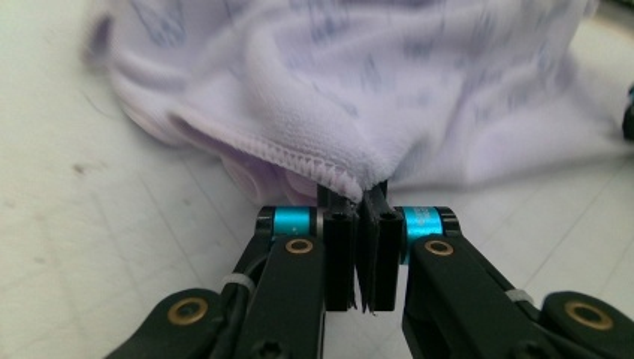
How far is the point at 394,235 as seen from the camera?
0.259ft

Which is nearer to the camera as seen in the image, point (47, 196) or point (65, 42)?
point (47, 196)

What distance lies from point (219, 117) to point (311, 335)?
0.300 feet

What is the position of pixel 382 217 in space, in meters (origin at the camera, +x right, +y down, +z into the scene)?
(0.016, 0.010, 0.081)

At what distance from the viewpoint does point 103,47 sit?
7.20 inches

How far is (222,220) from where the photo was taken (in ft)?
0.467

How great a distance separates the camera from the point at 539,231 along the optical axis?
0.549ft

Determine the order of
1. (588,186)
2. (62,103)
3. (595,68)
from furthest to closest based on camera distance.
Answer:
(595,68) → (588,186) → (62,103)

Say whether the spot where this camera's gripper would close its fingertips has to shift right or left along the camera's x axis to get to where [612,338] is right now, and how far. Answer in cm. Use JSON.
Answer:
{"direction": "right", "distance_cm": 3.6}

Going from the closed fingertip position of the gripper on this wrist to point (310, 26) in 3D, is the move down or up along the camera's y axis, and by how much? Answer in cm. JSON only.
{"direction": "up", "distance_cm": 8.5}

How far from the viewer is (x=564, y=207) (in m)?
0.181

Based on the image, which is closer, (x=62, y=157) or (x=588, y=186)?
(x=62, y=157)

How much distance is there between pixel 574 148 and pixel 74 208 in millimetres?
274

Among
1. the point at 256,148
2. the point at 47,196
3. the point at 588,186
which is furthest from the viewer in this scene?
the point at 588,186

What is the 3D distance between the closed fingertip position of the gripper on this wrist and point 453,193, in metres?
0.087

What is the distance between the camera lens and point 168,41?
0.185 meters

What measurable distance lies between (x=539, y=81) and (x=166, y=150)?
0.795ft

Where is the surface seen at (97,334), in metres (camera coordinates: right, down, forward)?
(-0.074, 0.052, 0.109)

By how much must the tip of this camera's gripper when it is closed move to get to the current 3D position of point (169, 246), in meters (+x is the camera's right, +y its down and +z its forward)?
(-0.070, 0.020, 0.018)

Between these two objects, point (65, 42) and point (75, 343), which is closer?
point (75, 343)

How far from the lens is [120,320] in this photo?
112 millimetres

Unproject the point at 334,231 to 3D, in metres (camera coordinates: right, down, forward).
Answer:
(0.004, 0.013, 0.081)

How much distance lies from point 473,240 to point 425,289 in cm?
10.7

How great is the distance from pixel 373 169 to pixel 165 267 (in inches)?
3.52

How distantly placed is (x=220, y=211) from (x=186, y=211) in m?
0.015

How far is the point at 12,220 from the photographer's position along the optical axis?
0.419 ft

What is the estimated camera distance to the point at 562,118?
0.698ft
